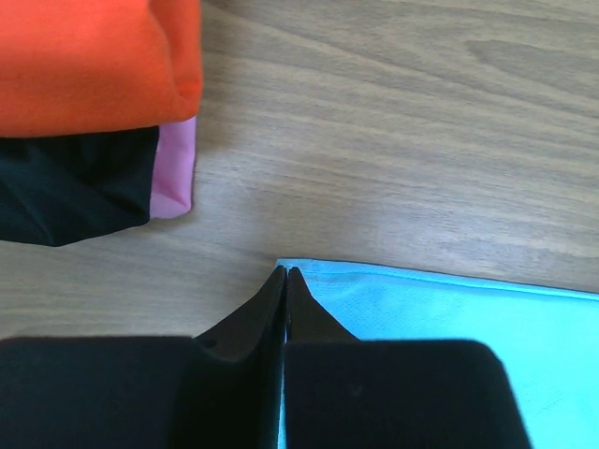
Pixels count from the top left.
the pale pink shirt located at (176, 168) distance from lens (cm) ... 16
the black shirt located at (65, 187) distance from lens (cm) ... 11
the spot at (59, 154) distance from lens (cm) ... 11
